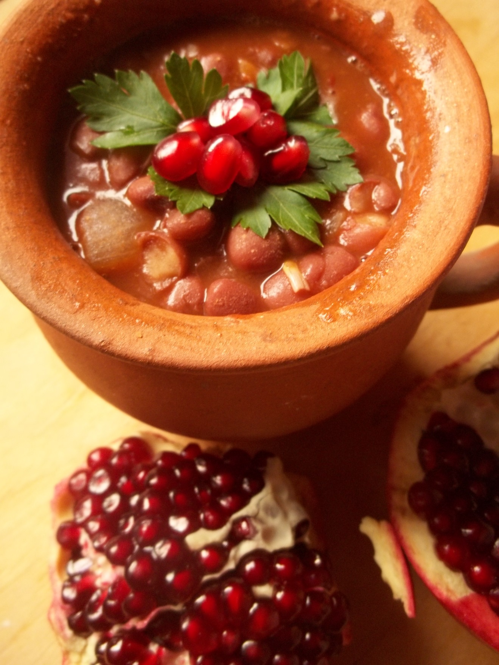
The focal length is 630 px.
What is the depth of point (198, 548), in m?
0.147
